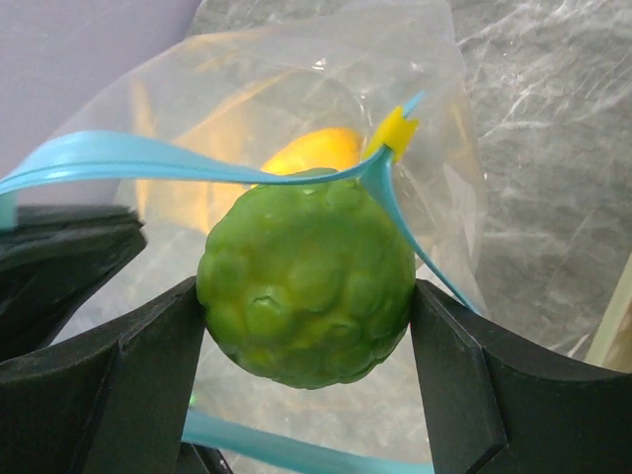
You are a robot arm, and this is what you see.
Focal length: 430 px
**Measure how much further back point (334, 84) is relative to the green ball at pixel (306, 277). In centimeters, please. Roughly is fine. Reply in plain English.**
The depth of point (334, 84) exceeds that of the green ball at pixel (306, 277) by 25 cm.

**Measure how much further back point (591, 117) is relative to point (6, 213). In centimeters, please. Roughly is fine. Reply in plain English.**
The depth of point (591, 117) exceeds that of point (6, 213) by 14 cm.

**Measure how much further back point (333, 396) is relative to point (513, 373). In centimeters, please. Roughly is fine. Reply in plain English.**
The depth of point (333, 396) exceeds that of point (513, 373) by 26 cm.

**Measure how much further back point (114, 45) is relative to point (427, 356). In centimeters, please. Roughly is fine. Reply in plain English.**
The depth of point (114, 45) exceeds that of point (427, 356) by 36 cm.

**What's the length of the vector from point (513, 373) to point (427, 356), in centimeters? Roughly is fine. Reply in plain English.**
The segment joining point (513, 373) and point (427, 356) has a length of 6 cm.

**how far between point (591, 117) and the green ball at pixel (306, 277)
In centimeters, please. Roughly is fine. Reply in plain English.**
distance from point (591, 117) to the green ball at pixel (306, 277) is roughly 22 cm

